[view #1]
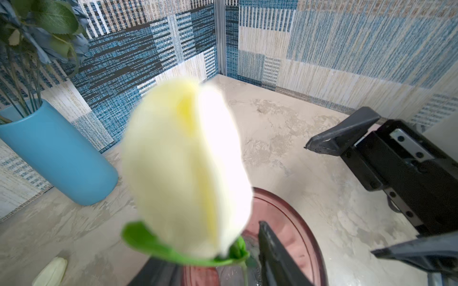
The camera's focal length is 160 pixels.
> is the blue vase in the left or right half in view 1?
Left
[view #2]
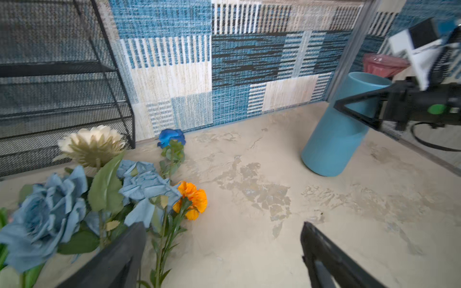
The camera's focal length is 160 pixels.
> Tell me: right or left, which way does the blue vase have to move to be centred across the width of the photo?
Left
